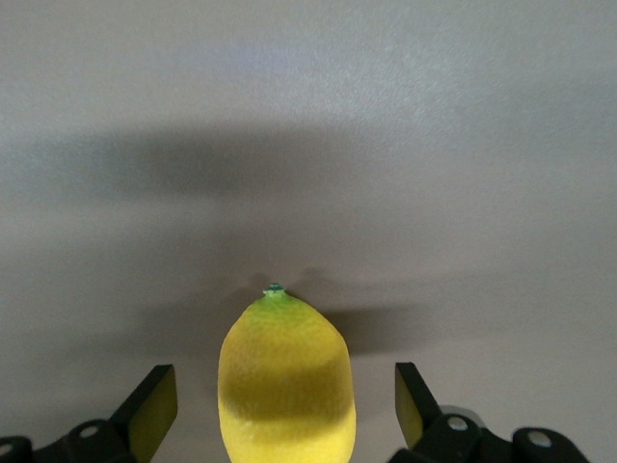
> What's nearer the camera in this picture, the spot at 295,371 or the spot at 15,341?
the spot at 295,371
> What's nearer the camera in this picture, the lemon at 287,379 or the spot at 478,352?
the lemon at 287,379
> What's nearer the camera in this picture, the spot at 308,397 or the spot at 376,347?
the spot at 308,397
